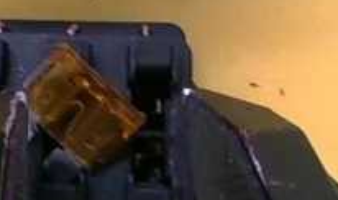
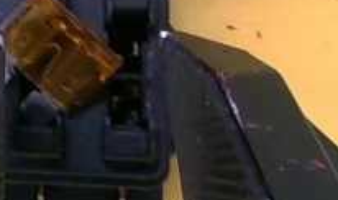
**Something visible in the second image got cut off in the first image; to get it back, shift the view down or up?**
Down

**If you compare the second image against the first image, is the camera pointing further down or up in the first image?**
Up

